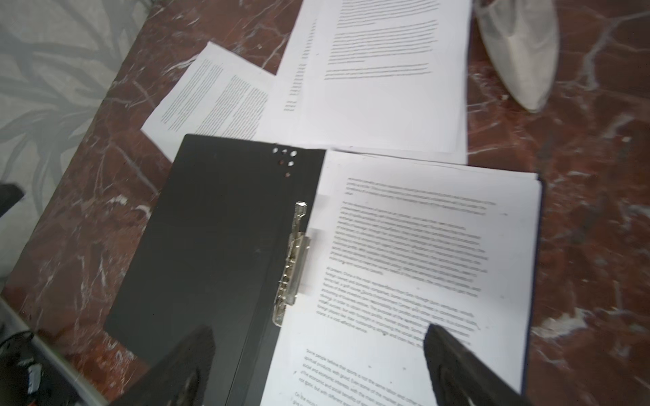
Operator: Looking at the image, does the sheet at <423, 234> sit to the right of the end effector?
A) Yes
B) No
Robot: A
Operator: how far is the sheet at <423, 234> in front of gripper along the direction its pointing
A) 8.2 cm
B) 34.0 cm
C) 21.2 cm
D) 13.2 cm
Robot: D
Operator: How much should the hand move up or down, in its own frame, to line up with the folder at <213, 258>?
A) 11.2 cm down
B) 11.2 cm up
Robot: A
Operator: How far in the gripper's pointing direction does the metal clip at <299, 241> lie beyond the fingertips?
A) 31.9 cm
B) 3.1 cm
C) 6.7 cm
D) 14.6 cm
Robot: D
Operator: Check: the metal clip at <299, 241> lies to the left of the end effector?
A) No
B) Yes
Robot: B
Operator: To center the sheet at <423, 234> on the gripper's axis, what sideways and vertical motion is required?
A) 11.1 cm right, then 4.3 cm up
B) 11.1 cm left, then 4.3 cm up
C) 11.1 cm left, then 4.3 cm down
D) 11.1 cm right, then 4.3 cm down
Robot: D
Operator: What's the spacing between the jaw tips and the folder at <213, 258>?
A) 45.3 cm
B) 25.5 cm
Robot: B
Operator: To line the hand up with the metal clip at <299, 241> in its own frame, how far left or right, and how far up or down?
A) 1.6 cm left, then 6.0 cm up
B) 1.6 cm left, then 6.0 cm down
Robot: B
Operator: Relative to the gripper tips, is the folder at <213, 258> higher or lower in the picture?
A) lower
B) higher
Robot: B
